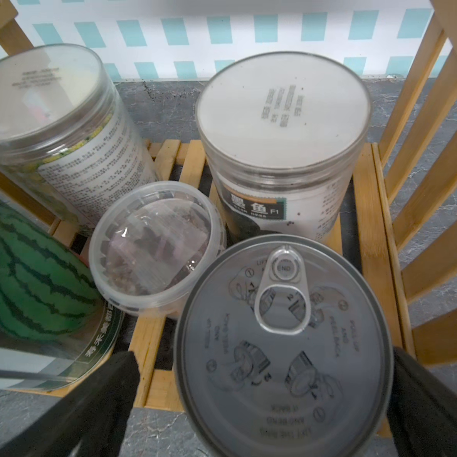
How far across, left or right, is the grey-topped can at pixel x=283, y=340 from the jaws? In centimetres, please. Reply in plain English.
Approximately 0.9 centimetres to the right.
